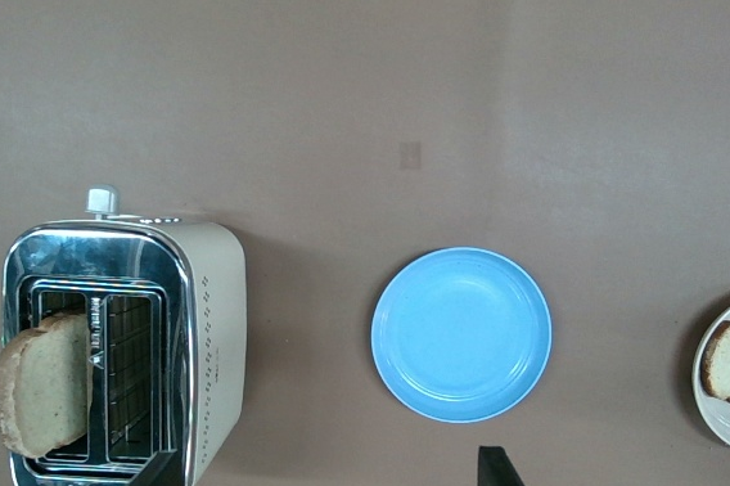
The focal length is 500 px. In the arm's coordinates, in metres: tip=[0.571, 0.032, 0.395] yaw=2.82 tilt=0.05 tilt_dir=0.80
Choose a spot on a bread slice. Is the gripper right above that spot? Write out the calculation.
Bread slice: pixel (43, 381)
Going straight down, the gripper lands at: (364, 279)
Error right in the image ≈ -0.238 m
Error up in the image ≈ -0.044 m
Image right, in the arm's axes = (cos(yaw), sin(yaw)) = (cos(2.82), sin(2.82)) = (-0.949, 0.316)
Image up, in the arm's axes = (-sin(yaw), cos(yaw)) = (-0.316, -0.949)
Move = error right · image right + error up · image up = -0.238 · (-0.949, 0.316) + (-0.044) · (-0.316, -0.949) = (0.240, -0.033) m
New position = tip + move = (0.571, 0.032) + (0.240, -0.033) = (0.811, -0.001) m
Distance to move = √(0.240² + (-0.033)²) = 0.242 m
Lined up (within 0.02 m)? 0.242 ≥ 0.02, so no
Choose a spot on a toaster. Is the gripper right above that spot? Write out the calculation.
Toaster: pixel (157, 284)
Going straight down, the gripper lands at: (364, 279)
Error right in the image ≈ -0.154 m
Error up in the image ≈ 0.026 m
Image right, in the arm's axes = (cos(yaw), sin(yaw)) = (cos(2.82), sin(2.82)) = (-0.949, 0.316)
Image up, in the arm's axes = (-sin(yaw), cos(yaw)) = (-0.316, -0.949)
Move = error right · image right + error up · image up = -0.154 · (-0.949, 0.316) + 0.026 · (-0.316, -0.949) = (0.138, -0.073) m
New position = tip + move = (0.571, 0.032) + (0.138, -0.073) = (0.709, -0.041) m
Distance to move = √(0.138² + (-0.073)²) = 0.156 m
Lined up (within 0.02 m)? 0.156 ≥ 0.02, so no
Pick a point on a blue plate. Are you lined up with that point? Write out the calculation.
Blue plate: pixel (462, 324)
Going straight down, the gripper lands at: (364, 279)
Error right in the image ≈ 0.109 m
Error up in the image ≈ -0.052 m
Image right, in the arm's axes = (cos(yaw), sin(yaw)) = (cos(2.82), sin(2.82)) = (-0.949, 0.316)
Image up, in the arm's axes = (-sin(yaw), cos(yaw)) = (-0.316, -0.949)
Move = error right · image right + error up · image up = 0.109 · (-0.949, 0.316) + (-0.052) · (-0.316, -0.949) = (-0.087, 0.084) m
New position = tip + move = (0.571, 0.032) + (-0.087, 0.084) = (0.484, 0.116) m
Distance to move = √((-0.087)² + 0.084²) = 0.121 m
Lined up (within 0.02 m)? 0.121 ≥ 0.02, so no
